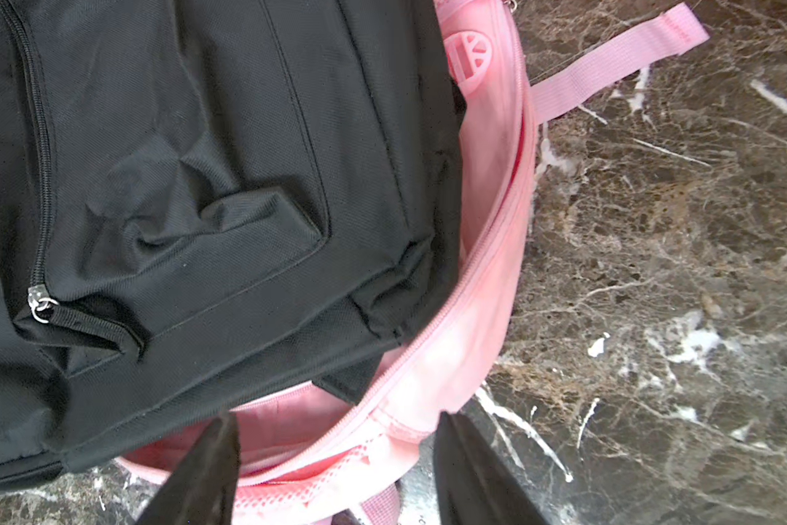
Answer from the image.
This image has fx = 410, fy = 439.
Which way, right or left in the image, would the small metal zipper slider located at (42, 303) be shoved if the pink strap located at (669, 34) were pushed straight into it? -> left
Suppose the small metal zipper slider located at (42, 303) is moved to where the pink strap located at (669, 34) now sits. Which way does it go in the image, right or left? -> right
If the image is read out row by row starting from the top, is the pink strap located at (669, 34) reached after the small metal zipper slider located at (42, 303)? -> no
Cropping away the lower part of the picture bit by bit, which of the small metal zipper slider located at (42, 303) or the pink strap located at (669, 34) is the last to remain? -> the pink strap
